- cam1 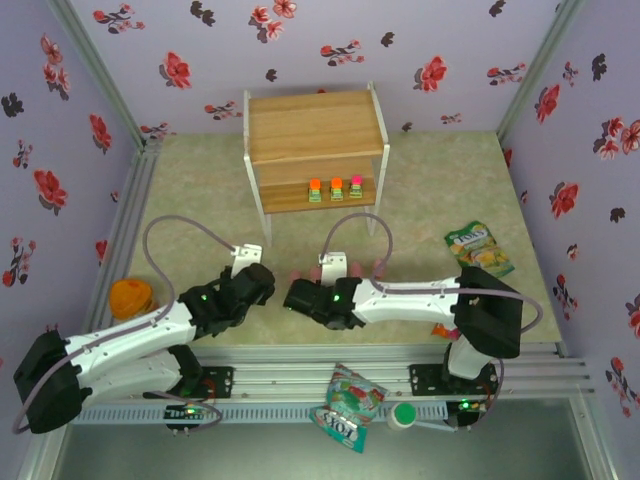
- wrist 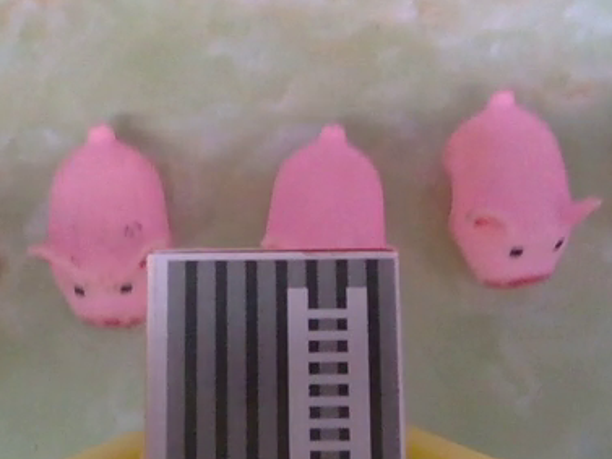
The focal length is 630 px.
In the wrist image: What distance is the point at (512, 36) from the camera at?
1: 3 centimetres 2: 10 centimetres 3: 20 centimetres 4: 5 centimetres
3: 20 centimetres
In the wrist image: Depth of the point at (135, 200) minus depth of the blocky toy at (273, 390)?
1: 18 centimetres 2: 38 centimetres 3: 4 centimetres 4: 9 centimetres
4: 9 centimetres
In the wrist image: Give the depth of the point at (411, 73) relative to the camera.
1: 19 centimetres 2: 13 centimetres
1: 19 centimetres
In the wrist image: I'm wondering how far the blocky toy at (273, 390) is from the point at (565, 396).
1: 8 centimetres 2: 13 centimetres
2: 13 centimetres
